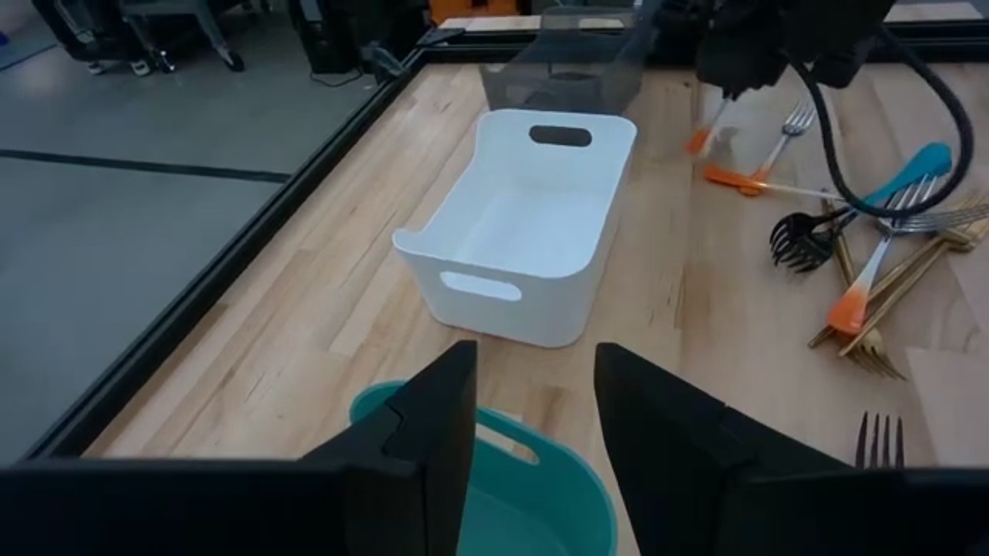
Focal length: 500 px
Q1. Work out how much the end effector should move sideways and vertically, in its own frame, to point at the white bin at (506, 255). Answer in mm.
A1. 4 millimetres left / 70 millimetres down

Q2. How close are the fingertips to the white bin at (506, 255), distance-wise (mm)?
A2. 326 millimetres

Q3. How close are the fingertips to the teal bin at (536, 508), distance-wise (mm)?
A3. 188 millimetres

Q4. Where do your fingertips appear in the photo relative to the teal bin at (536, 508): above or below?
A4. above

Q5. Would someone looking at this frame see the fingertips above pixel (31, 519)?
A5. yes

